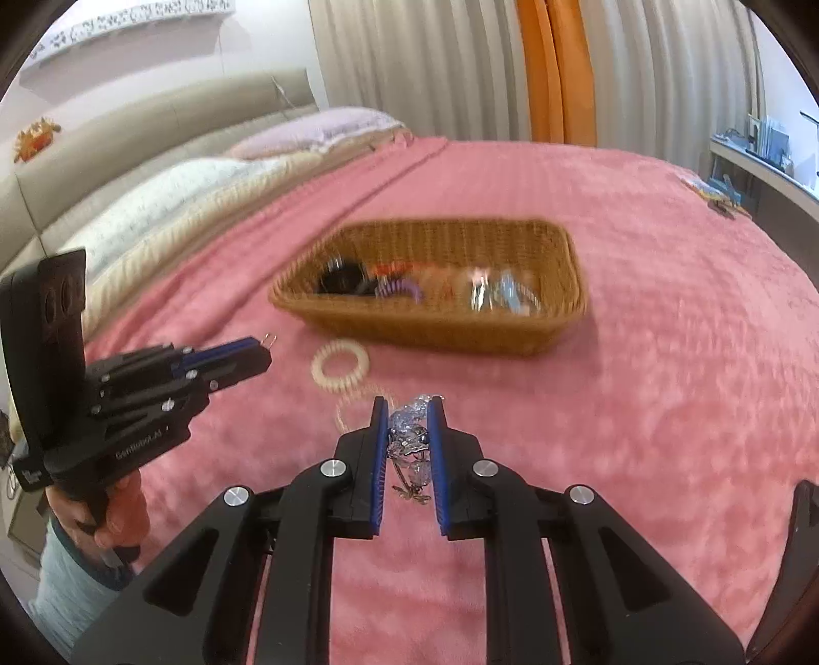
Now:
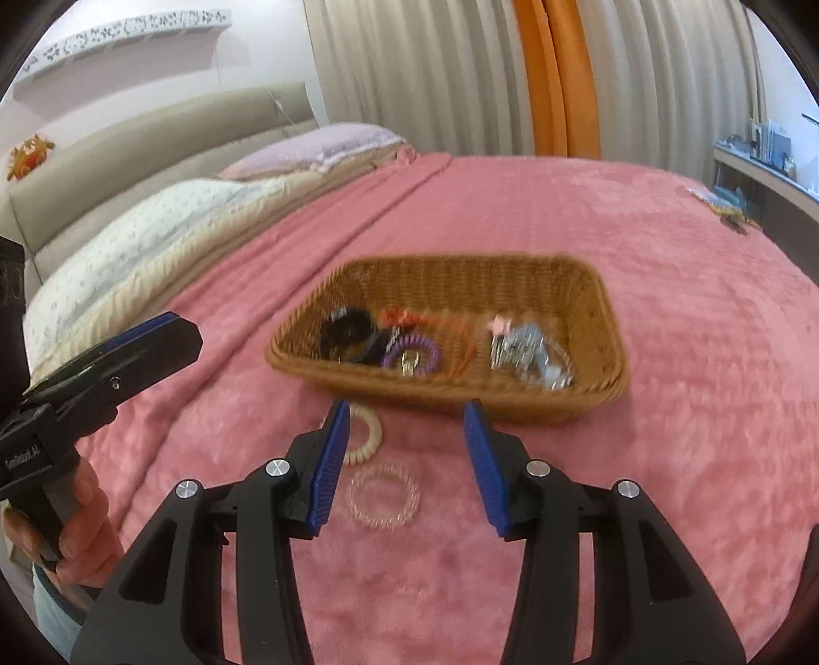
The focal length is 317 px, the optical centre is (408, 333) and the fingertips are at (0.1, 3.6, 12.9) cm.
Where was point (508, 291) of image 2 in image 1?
[487, 249]
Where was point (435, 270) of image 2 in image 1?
[422, 232]
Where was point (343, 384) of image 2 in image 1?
[335, 315]
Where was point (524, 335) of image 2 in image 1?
[500, 284]
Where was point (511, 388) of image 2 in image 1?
[482, 313]
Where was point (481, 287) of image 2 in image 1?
[463, 246]
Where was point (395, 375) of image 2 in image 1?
[381, 305]
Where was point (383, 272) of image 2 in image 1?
[376, 234]
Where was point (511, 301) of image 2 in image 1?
[490, 258]
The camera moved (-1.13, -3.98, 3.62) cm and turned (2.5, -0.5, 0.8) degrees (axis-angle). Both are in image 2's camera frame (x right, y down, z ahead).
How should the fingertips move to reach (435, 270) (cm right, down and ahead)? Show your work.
Match in image 1: (422, 232)
Lens distortion: too large to triangulate
Estimated depth: about 34.3 cm
Right of the camera = (x - centre x) * depth / focal length = (435 - 408) * 34.3 / 317 = 2.9 cm
Down from the camera = (y - centre y) * depth / focal length = (270 - 333) * 34.3 / 317 = -6.8 cm
Offset = (right, down, depth) - fingertips = (2.9, -6.8, 34.3) - (0.1, 3.6, 12.9) = (2.8, -10.4, 21.4) cm
Would the fingertips close on that exact spot? no
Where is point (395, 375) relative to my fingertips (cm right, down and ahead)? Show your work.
Match in image 1: (381, 305)
Lens distortion: small
Corrected for the turn = (381, 305) rotated by (-2.5, 0.5, -0.8) degrees = (384, 319)
Disparity in y = 319 - 375 = -56 px
Pixels from centre = 319 - 333 = -14 px
Depth = (focal length * move down - pixels from centre * move ahead) / disparity = (317 * (-3.98) - (-14) * 3.62) / (-56) = (-1261.66 - (-50.68)) / (-56) = -1210.98 / (-56) = 21.6 cm
Right of the camera = (x - centre x) * depth / focal length = (395 - 408) * 21.6 / 317 = -0.9 cm
Down from the camera = (y - centre y) * depth / focal length = (375 - 333) * 21.6 / 317 = 2.9 cm
Offset = (right, down, depth) - fingertips = (-0.9, 2.9, 21.6) - (0.1, 3.6, 12.9) = (-1.0, -0.7, 8.7) cm
Would the fingertips close on that exact spot? no
